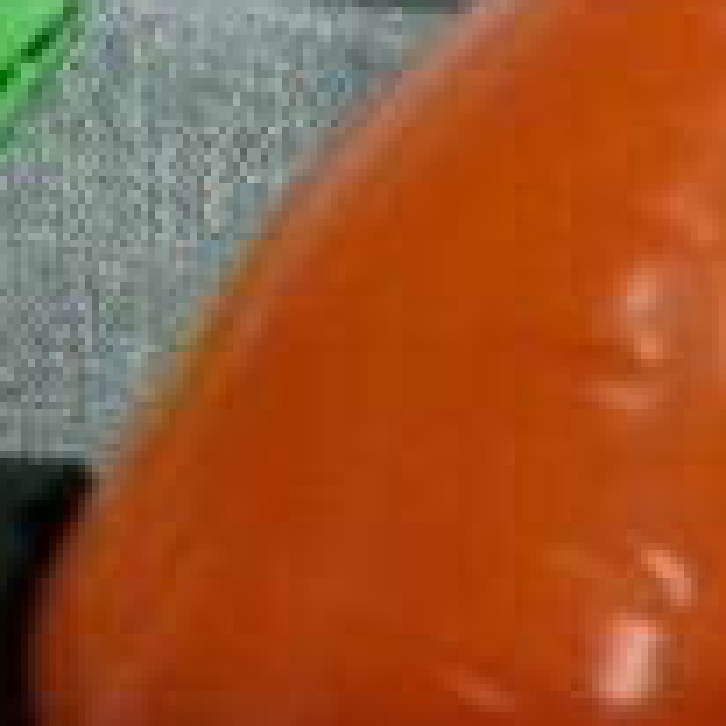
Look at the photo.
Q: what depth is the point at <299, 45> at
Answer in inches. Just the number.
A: 6.1
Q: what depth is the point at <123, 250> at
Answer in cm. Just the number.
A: 16.4
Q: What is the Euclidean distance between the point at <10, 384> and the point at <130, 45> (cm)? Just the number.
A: 5.5
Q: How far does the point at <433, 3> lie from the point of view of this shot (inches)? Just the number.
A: 6.0
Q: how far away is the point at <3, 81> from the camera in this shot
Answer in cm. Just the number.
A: 14.9
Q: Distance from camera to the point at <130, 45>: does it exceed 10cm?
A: Yes
